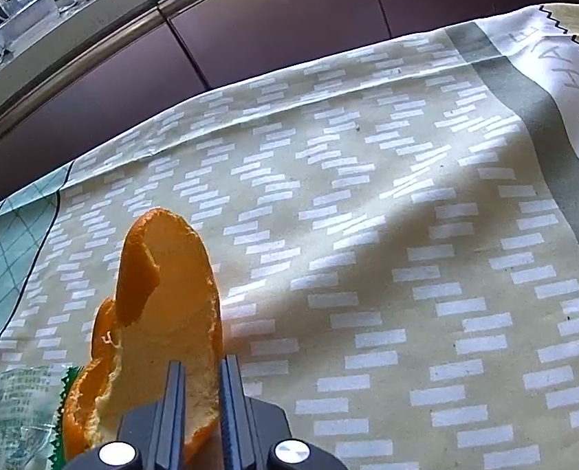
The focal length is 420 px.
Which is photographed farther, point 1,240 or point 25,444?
point 1,240

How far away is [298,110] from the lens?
22.6 centimetres

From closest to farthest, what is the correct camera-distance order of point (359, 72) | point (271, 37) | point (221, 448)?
point (221, 448), point (359, 72), point (271, 37)

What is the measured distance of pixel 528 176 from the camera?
0.14 meters

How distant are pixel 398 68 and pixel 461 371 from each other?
0.560 feet

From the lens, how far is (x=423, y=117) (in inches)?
7.51

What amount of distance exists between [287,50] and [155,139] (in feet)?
1.38

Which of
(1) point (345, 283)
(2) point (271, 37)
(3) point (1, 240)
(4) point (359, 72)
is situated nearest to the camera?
(1) point (345, 283)

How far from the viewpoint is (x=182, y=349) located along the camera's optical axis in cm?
11.8

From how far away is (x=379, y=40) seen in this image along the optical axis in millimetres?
670

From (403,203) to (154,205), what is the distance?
0.13 metres

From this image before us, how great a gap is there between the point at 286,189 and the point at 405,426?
0.12m

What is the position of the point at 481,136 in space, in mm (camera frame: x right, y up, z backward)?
(82, 41, -161)

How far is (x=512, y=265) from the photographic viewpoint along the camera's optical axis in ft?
0.42

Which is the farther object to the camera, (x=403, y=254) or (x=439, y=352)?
(x=403, y=254)

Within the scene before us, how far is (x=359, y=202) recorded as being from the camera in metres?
0.17

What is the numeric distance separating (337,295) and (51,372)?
13.0cm

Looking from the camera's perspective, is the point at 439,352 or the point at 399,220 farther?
the point at 399,220

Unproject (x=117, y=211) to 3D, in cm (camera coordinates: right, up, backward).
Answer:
(-9.8, 1.5, -22.9)

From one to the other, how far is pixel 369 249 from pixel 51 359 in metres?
0.15

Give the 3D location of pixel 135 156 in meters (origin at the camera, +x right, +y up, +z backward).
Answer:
(-0.097, 0.052, -0.255)

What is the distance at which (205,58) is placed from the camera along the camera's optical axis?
0.56 m

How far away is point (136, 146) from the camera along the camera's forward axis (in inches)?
10.28
